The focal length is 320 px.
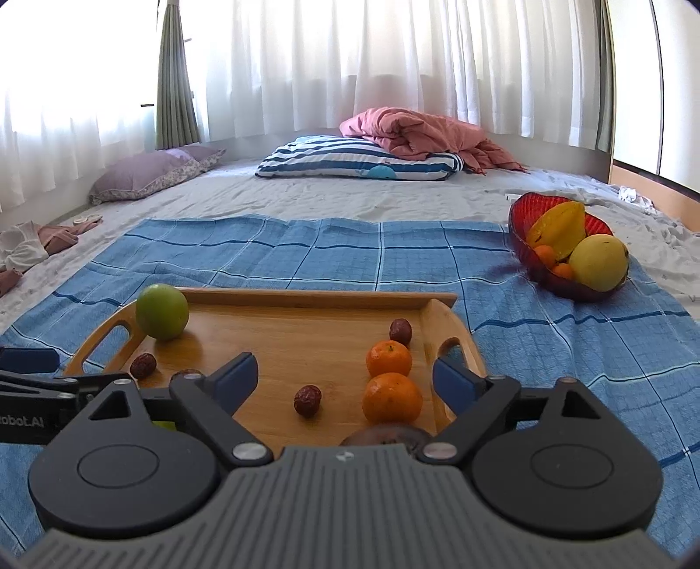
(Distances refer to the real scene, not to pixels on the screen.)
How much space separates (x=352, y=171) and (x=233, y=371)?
0.988 m

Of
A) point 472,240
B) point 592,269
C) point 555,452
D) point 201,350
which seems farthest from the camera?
point 472,240

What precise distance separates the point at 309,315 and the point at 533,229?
0.351m

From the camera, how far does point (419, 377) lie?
260 millimetres

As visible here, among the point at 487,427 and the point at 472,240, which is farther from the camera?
the point at 472,240

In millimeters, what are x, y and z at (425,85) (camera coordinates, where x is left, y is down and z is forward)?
(-383, -930, 1345)

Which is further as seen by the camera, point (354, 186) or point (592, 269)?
point (354, 186)

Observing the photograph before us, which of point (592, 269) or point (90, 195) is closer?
point (592, 269)

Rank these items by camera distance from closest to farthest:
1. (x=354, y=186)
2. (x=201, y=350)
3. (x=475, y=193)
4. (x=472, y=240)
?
(x=201, y=350) → (x=472, y=240) → (x=475, y=193) → (x=354, y=186)

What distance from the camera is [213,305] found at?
36.1cm

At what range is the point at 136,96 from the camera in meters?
1.183

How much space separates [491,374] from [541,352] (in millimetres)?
66

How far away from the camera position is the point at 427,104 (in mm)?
1385

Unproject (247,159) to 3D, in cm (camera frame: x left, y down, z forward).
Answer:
(51.9, -62.5, 158.8)

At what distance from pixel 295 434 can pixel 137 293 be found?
1.054 ft

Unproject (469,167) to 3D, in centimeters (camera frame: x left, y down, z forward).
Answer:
(-47.9, -43.1, 115.2)

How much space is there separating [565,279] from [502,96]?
137.0 cm

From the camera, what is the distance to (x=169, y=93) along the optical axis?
1.275 metres

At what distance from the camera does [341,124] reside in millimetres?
1327

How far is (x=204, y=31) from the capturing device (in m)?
1.242

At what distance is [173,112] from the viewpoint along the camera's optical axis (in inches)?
52.37

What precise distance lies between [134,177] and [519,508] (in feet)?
4.543

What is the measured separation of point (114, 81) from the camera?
3.316 ft
